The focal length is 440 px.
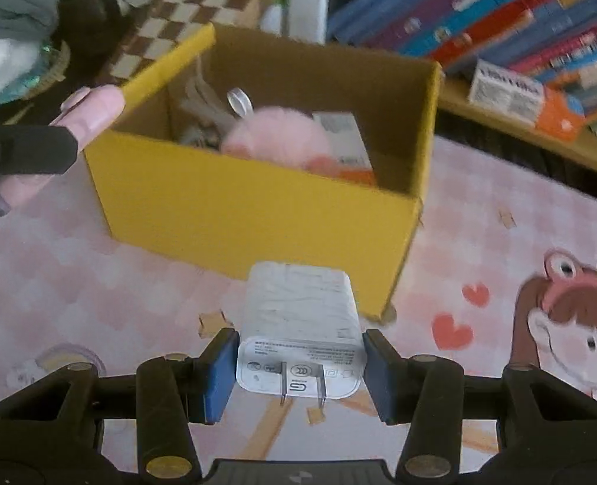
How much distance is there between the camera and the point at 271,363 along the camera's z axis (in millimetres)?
125

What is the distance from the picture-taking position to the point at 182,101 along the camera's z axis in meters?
0.40

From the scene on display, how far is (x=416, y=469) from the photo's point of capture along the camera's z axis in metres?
0.06

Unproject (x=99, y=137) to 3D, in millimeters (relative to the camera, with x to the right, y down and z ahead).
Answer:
(-139, -73, 278)

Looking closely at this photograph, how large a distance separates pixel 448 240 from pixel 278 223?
0.605 feet

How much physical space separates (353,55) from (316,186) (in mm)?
212

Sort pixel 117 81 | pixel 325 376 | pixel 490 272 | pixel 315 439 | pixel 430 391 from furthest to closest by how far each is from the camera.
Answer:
1. pixel 117 81
2. pixel 490 272
3. pixel 315 439
4. pixel 325 376
5. pixel 430 391

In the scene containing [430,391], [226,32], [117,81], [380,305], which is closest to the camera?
[430,391]

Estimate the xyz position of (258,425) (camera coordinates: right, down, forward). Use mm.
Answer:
(-26, 119, 269)

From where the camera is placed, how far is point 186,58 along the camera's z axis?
39.0cm

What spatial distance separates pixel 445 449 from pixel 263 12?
573mm

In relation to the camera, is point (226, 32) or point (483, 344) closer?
point (483, 344)

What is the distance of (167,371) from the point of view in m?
0.09

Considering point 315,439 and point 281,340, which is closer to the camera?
point 281,340

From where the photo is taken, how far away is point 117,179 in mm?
305

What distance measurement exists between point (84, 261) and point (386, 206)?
0.847ft

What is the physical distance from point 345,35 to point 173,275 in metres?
0.41

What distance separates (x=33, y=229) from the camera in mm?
368

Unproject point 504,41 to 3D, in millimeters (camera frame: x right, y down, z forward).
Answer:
(259, -252, 468)

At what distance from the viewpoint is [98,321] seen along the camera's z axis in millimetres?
311

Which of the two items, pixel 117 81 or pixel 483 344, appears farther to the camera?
pixel 117 81

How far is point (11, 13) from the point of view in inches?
15.71

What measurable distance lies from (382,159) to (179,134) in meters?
0.21
